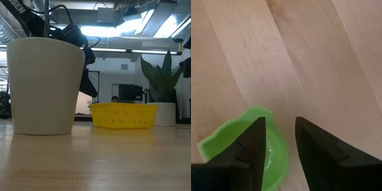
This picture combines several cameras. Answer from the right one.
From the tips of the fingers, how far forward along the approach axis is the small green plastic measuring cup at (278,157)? About 1.5 cm.
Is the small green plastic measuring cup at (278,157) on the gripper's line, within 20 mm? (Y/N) N.
